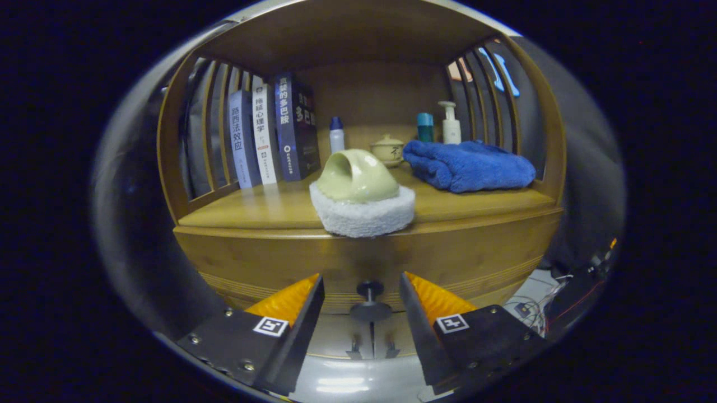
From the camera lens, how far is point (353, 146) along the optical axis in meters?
0.456

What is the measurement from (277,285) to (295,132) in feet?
0.952

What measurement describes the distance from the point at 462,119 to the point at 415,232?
425 mm

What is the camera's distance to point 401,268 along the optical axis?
6.07 inches

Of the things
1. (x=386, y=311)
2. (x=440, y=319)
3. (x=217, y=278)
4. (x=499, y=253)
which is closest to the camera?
(x=440, y=319)

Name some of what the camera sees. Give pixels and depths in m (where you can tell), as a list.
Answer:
- glazed-looking handle [361, 196]: 0.126 m
- cabinet [459, 263]: 0.154 m
- small bottle [336, 134]: 0.351 m
- folded blue towel [468, 163]: 0.178 m
- drawer knob [369, 299]
- countertop [246, 210]: 0.191 m

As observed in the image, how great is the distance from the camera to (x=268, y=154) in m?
0.308

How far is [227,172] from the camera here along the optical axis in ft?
0.925

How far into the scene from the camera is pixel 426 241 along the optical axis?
142 mm

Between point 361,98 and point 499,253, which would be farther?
point 361,98

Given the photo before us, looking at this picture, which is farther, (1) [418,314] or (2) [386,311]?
(2) [386,311]

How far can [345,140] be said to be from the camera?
1.472ft

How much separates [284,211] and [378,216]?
109 mm

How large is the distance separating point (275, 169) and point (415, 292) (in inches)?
13.22

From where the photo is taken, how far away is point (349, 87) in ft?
1.270

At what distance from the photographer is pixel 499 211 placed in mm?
147

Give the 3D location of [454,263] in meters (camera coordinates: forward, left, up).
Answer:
(0.153, -0.089, -0.060)

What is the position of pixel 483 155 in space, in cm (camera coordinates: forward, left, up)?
(18.7, -15.4, 7.7)
